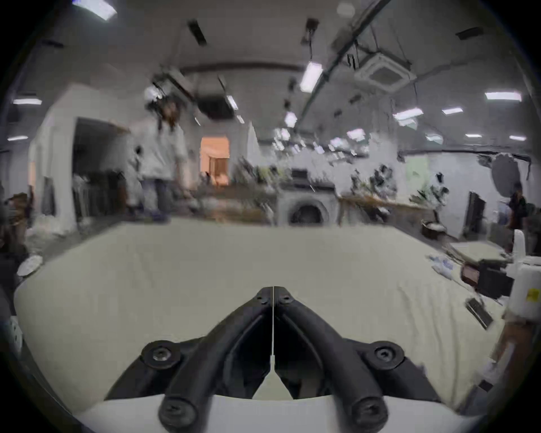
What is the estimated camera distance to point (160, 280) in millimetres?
385

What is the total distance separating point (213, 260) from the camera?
1.817 feet

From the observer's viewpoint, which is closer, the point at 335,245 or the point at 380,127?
the point at 335,245

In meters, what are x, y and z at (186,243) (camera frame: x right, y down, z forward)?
(-0.376, 0.121, 0.653)

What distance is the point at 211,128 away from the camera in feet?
18.60

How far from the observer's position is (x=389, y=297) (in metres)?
0.37

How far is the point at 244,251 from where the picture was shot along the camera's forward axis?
658mm

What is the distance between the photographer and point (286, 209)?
1.55 meters

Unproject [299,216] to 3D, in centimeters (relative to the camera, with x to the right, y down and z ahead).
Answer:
(29.4, -0.3, 163.1)

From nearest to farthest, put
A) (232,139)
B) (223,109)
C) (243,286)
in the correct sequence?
(243,286), (223,109), (232,139)

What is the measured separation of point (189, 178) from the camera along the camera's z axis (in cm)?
574.0

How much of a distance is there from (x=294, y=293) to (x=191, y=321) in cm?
28.2

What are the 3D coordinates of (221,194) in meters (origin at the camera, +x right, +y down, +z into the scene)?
(-0.502, -0.228, 1.583)

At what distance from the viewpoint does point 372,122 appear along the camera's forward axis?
204.09 inches

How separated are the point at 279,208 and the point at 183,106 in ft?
19.37

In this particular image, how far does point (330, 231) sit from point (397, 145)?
7.28 m

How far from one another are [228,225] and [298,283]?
2.055 feet

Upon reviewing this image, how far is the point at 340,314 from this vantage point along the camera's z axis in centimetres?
33.8

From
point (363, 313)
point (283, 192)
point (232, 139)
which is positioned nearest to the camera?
point (363, 313)

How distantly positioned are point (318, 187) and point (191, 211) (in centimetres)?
329.6

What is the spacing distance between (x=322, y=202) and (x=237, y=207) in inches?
43.28

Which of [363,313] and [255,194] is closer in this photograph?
[363,313]
